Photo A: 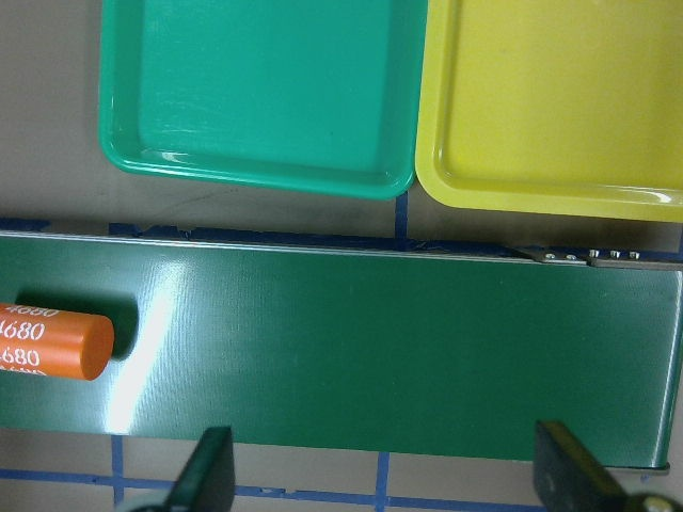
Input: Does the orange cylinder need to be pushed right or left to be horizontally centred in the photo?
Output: right
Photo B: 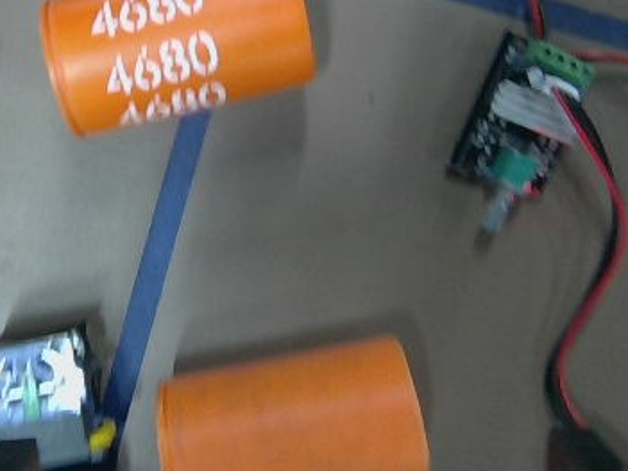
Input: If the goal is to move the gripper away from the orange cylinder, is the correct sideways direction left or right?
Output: right
